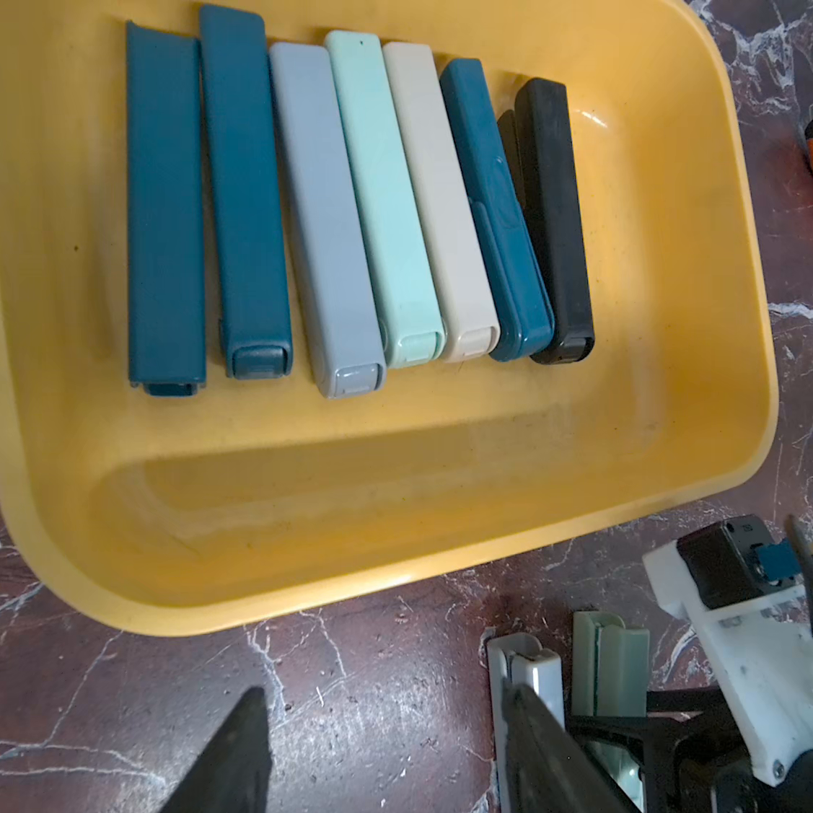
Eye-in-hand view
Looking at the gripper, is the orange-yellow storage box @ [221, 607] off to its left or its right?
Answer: left
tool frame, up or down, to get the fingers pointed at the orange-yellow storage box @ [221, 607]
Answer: down
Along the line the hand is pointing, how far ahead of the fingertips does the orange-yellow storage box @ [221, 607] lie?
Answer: approx. 0.048 metres
